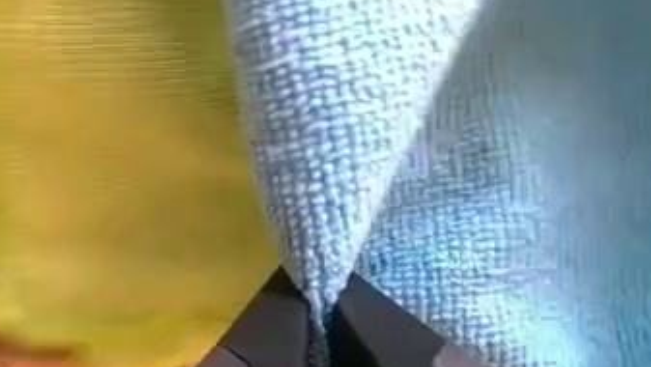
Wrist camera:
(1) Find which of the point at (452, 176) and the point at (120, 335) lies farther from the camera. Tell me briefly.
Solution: The point at (120, 335) is the farther one.
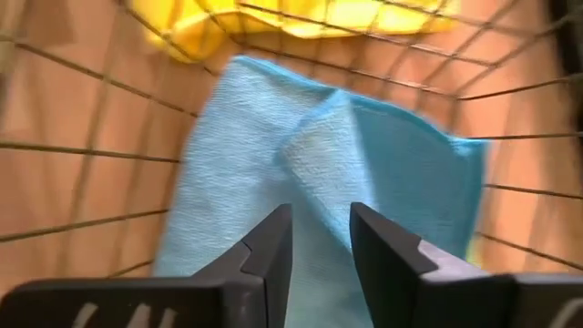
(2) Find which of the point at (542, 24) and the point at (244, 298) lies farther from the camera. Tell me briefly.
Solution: The point at (542, 24) is the farther one.
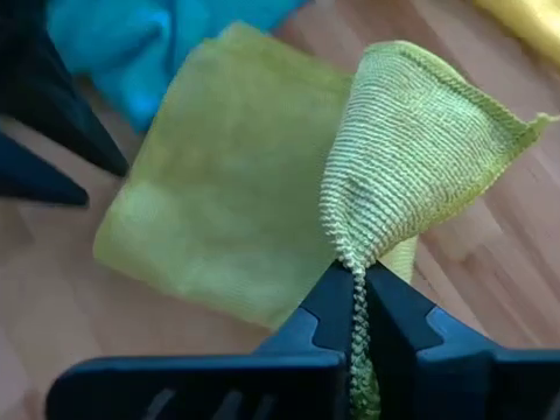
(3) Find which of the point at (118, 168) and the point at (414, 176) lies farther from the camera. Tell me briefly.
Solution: The point at (118, 168) is the farther one.
